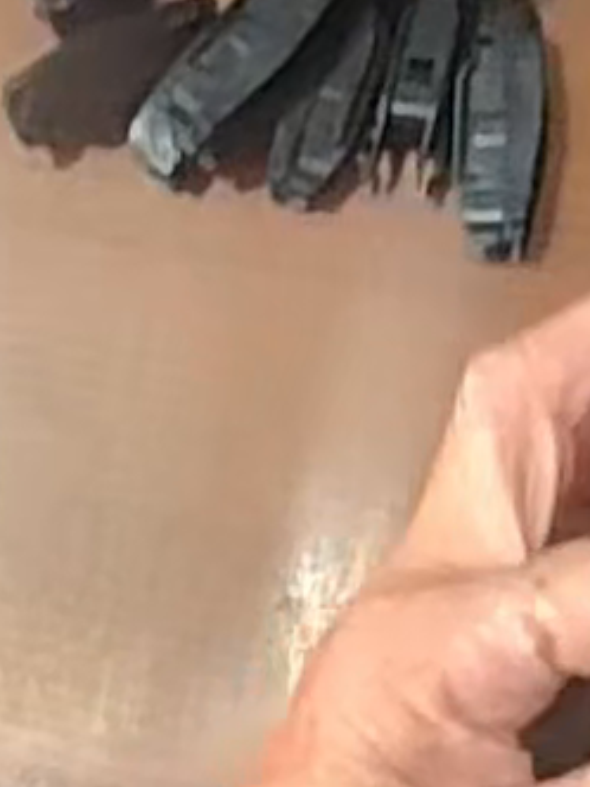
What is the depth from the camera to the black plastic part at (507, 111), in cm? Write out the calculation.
Edges: (507, 0), (496, 262)
Actual size parallel to the image plane ≈ 5.5 cm
Size in pixels = √((507 − 496)² + (262 − 0)²) = 262 px
Focal length ≈ 1710 px
Depth = focal length × actual size ÷ size in pixels = 1710 × 5.5 ÷ 262 = 35.9 cm
